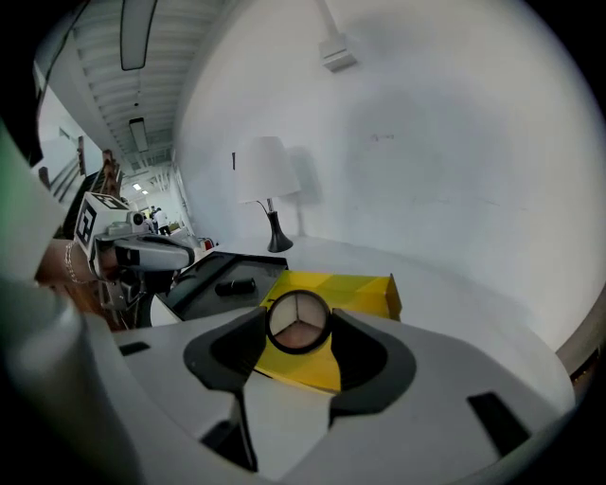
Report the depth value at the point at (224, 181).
I'd estimate 92.1 cm.
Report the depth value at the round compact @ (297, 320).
I'd estimate 9.7 cm.
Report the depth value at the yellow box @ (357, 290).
I'd estimate 27.3 cm.
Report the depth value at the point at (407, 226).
I'd estimate 33.1 cm.
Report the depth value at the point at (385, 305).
I'd estimate 23.3 cm.
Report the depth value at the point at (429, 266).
I'd estimate 30.2 cm.
